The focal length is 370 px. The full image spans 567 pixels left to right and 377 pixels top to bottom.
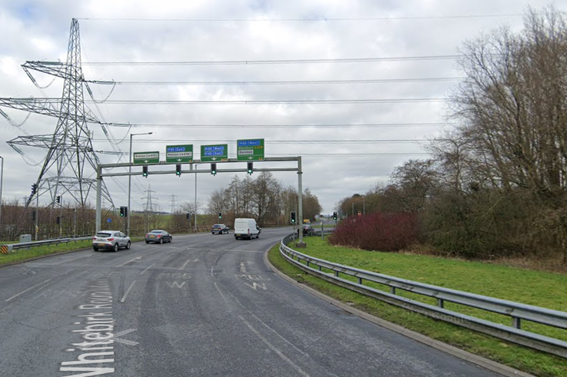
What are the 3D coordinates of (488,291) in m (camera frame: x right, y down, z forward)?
(6.64, 3.34, 11.95)

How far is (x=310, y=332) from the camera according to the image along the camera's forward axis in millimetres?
7171

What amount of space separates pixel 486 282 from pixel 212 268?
12190 mm

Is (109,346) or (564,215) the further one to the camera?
(564,215)

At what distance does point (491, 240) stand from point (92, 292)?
25.2m

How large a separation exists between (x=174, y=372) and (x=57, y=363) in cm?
177

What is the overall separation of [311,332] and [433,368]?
97.3 inches

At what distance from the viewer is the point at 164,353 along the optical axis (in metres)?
5.79

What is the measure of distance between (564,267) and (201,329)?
69.1 ft

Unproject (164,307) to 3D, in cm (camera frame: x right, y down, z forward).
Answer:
(-296, 298, 929)

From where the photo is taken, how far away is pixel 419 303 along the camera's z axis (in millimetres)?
8515

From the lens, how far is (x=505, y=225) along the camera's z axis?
1007 inches

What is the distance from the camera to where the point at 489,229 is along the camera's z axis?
25748 millimetres

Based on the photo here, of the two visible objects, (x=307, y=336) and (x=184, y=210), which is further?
(x=184, y=210)

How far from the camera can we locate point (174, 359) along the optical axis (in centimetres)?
551

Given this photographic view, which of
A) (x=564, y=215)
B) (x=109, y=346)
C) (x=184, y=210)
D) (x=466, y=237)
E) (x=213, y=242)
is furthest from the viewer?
(x=184, y=210)

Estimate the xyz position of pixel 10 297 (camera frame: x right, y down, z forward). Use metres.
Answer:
(-7.61, 3.04, 10.41)

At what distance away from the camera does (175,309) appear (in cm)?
904

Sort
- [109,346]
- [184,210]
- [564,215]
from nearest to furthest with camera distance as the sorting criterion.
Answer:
[109,346] < [564,215] < [184,210]

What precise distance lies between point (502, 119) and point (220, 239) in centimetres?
3205

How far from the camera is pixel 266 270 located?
18101 mm

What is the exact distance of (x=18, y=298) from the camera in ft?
33.7

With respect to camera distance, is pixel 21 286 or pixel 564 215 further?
pixel 564 215
